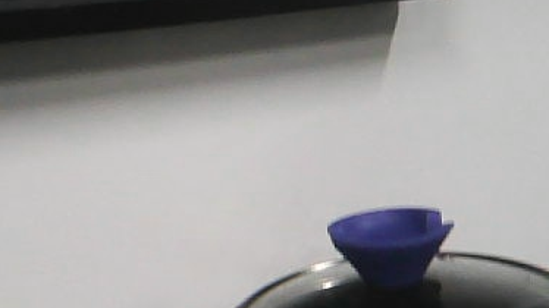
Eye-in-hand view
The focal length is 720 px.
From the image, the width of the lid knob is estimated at 5 cm.
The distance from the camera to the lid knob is 32 cm.
